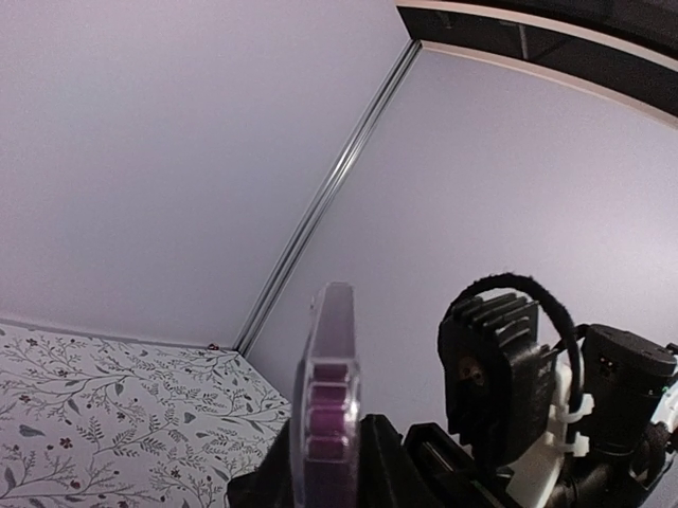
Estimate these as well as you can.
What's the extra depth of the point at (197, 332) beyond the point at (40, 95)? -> About 41.6 centimetres
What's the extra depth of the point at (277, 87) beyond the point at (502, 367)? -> About 55.8 centimetres
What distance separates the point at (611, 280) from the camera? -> About 52.9 centimetres
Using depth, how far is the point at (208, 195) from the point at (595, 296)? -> About 74.3 centimetres
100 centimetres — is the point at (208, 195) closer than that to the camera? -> Yes
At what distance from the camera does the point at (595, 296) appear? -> About 53.9 centimetres
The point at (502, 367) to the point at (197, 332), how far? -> About 77.6 centimetres
